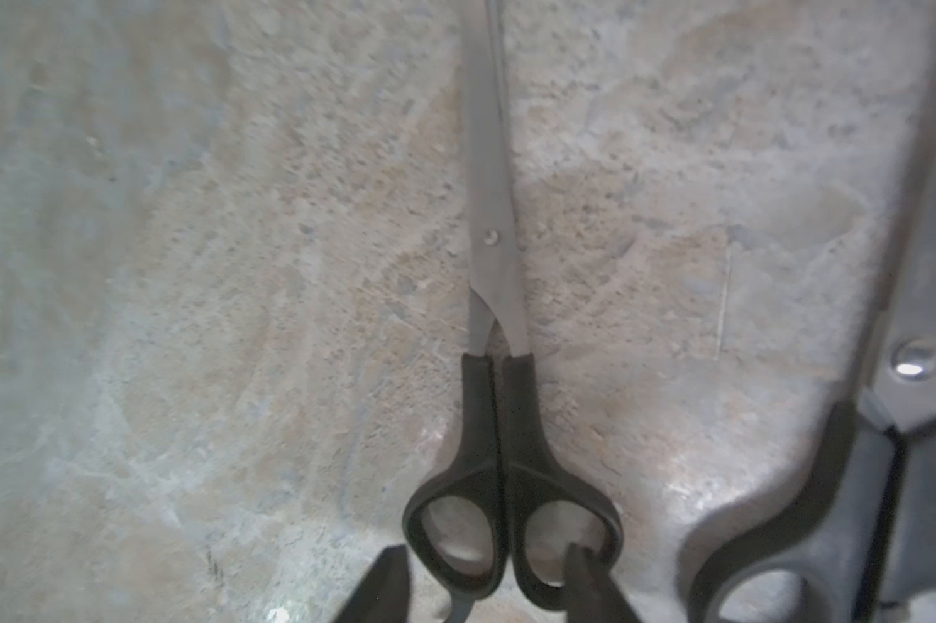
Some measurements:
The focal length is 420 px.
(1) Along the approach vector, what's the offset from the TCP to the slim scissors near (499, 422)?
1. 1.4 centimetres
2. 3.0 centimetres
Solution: 1
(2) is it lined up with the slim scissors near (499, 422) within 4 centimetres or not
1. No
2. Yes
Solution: 2
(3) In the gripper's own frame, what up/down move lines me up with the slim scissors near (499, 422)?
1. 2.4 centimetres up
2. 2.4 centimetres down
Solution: 1
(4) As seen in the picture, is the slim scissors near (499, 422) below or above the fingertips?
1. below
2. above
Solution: 2
